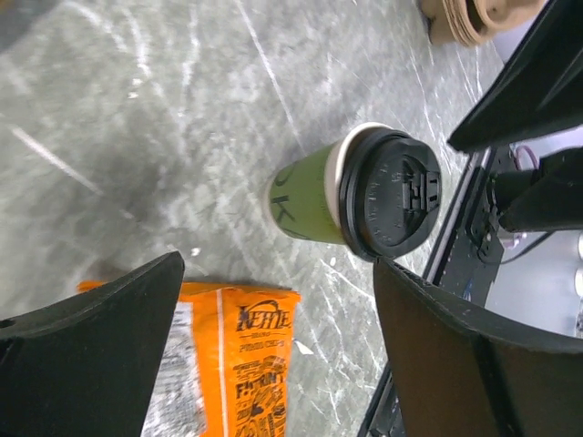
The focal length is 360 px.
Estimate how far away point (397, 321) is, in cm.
11.6
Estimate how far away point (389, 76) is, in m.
0.426
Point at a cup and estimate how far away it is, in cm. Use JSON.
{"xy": [306, 198], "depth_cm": 24.8}
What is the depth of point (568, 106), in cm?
13.6
